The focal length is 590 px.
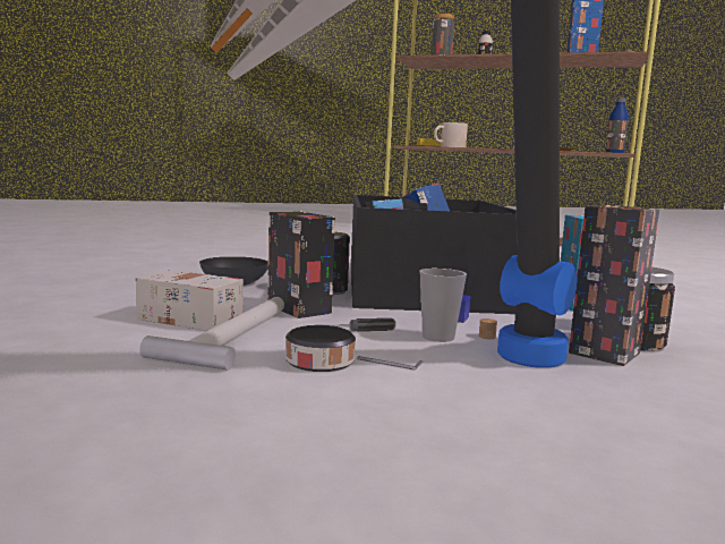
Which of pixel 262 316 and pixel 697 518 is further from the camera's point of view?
pixel 262 316

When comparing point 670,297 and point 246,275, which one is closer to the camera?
point 670,297

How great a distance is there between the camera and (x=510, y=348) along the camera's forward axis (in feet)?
2.440

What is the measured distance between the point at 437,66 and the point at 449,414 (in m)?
1.861

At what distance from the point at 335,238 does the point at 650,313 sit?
0.526 metres

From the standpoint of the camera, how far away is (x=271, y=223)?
37.52 inches

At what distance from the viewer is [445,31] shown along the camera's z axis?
2.063 metres

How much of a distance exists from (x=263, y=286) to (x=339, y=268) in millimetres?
163

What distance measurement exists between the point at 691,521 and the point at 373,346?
439 mm

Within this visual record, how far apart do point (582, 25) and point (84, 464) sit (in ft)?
6.410

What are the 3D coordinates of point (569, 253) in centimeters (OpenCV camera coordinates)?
(37.6, -3.4, 106.8)

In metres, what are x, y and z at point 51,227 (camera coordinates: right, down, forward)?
(-0.982, -0.141, 1.854)

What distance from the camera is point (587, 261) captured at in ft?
2.519

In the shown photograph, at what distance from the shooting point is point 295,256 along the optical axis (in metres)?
0.903

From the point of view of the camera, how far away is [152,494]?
42.0 centimetres

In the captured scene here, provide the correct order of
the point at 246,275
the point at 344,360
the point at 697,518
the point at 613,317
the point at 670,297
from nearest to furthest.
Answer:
the point at 697,518, the point at 344,360, the point at 613,317, the point at 670,297, the point at 246,275

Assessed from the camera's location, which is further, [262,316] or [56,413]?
[262,316]

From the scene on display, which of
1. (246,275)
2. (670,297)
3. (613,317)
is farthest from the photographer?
(246,275)

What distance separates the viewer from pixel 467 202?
4.455 ft

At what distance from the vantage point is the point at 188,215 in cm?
240.9

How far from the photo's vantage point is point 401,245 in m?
0.975

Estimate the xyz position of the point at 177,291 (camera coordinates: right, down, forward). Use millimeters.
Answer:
(-262, 28, 830)

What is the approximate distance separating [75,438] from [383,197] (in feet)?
3.127
